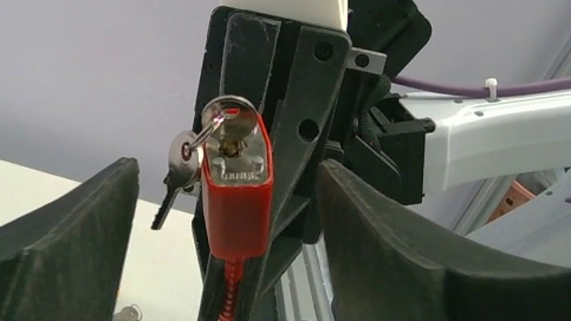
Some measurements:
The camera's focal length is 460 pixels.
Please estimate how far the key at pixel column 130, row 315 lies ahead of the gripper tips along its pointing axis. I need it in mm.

About 57 millimeters.

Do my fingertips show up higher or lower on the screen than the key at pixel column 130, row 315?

Higher.

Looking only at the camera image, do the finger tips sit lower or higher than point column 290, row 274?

Higher.

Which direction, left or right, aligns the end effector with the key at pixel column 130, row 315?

Left.

